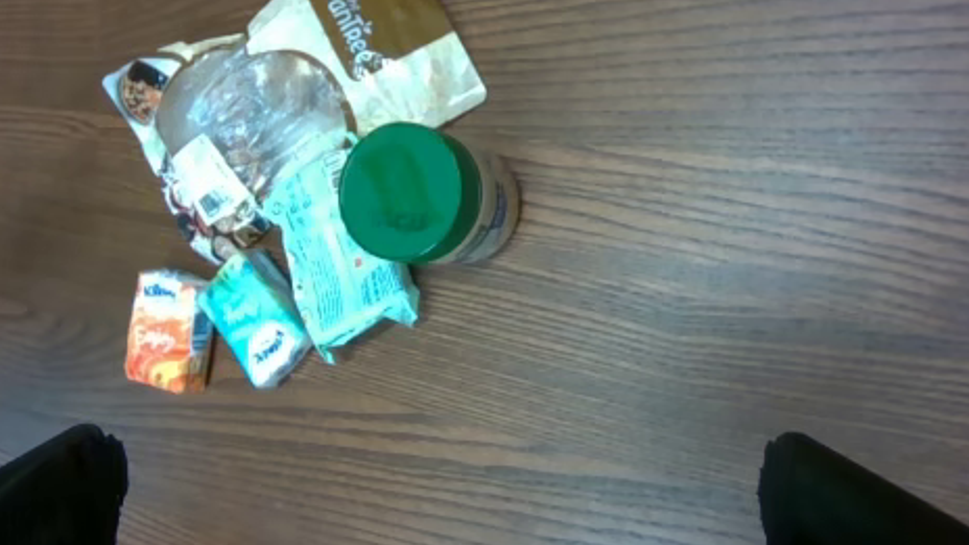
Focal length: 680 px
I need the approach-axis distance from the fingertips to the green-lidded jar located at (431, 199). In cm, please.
Still 21.3cm.
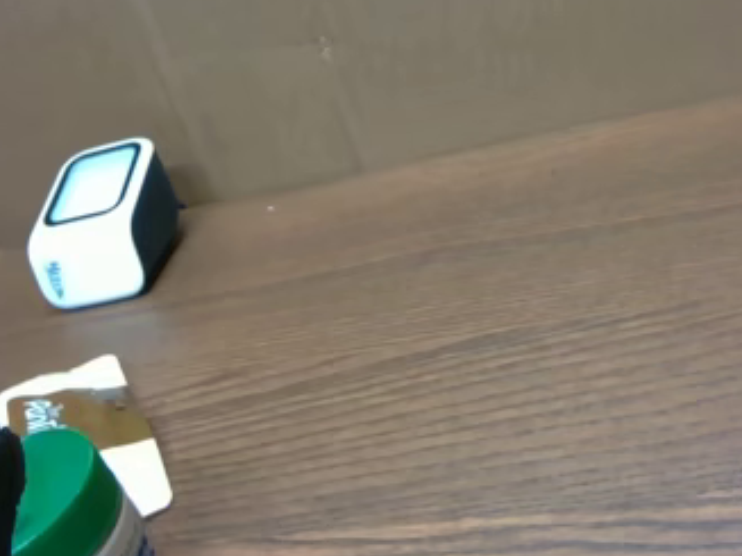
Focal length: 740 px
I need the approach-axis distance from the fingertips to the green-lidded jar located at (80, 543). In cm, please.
Still 10.7cm.
